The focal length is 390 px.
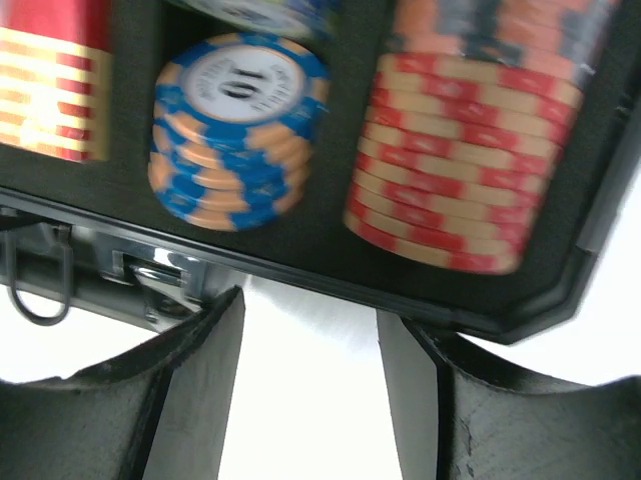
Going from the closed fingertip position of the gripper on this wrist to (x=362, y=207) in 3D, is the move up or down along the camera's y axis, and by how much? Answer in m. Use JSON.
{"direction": "up", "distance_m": 0.028}

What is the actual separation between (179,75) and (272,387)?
13.3cm

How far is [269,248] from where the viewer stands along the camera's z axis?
0.330 feet

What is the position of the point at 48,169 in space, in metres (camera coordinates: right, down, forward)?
(-0.073, -0.020, 0.104)

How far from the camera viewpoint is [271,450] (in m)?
0.182

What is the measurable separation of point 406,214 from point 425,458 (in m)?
0.054

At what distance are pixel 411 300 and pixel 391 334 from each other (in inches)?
1.12

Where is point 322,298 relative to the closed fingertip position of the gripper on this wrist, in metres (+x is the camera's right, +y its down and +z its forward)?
(0.004, 0.002, 0.008)

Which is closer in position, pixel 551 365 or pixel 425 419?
pixel 425 419

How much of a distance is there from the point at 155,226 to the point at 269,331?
78mm

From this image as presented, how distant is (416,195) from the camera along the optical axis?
0.082 meters

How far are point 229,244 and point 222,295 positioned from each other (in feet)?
0.111

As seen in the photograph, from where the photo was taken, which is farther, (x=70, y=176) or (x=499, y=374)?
(x=70, y=176)

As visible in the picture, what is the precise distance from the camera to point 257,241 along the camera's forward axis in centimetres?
10.1

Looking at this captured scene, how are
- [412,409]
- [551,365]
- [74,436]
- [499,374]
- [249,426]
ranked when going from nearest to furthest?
[74,436] → [499,374] → [412,409] → [551,365] → [249,426]

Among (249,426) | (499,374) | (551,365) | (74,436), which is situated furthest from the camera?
(249,426)

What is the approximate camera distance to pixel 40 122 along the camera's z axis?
0.093 meters

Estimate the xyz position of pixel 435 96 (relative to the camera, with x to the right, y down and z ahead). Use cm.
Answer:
(2.2, -2.9, 7.6)

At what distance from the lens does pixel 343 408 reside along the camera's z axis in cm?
16.9

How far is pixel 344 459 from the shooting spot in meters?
0.176

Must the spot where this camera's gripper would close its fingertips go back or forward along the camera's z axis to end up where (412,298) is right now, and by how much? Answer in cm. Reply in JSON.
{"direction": "back", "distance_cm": 5.1}

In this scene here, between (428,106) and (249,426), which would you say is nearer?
(428,106)

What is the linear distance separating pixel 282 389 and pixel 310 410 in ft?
0.051

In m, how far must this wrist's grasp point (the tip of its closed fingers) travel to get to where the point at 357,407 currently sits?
0.057

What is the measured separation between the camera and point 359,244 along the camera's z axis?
0.097 metres

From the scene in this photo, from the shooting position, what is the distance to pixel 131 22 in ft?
0.292

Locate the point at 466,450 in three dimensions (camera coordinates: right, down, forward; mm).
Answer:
(24, 35, 65)
